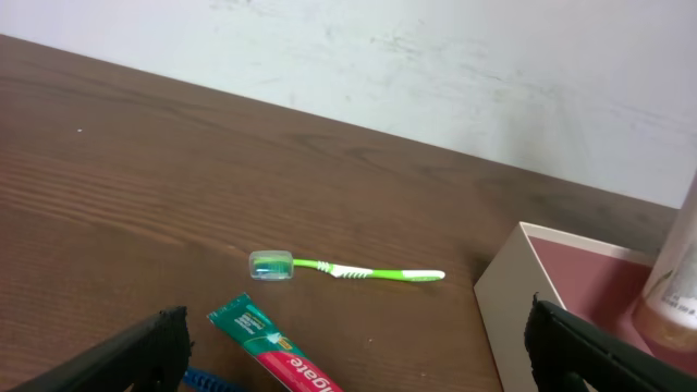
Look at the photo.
<question>If the camera were level and pointing due north, would the red-green toothpaste tube be toward the west or east?</question>
<answer>west</answer>
<question>With pixel x increasing to the right, is the image centre's x minus the red-green toothpaste tube's x-coordinate negative or positive?</question>
<answer>positive</answer>
<question>If the camera pans right, does the box @ x=584, y=273 leave the frame later or earlier than whatever is at the centre right now?</question>
<answer>later</answer>
<question>To tow the box @ x=584, y=273 further from the centre of the photo, which side of it should the rope be tied to, left or right?</question>
<answer>right</answer>
